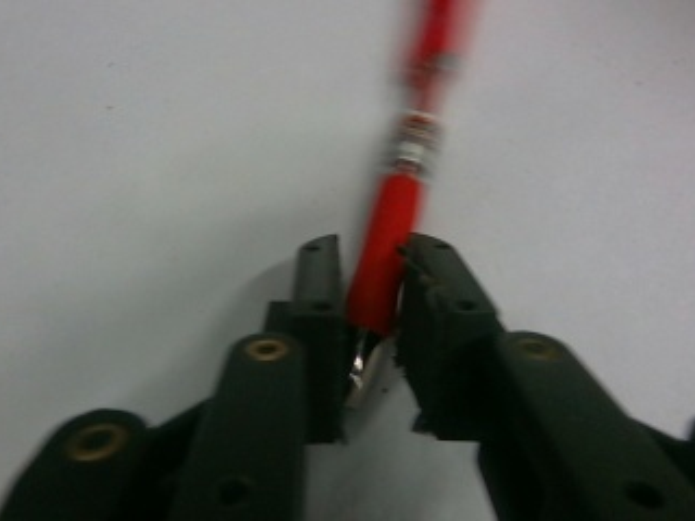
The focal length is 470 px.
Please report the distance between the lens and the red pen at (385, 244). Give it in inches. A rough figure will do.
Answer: 4 inches.
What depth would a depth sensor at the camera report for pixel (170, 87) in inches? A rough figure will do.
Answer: Approximately 5 inches.
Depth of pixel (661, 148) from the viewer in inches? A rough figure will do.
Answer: I'd say 5 inches.
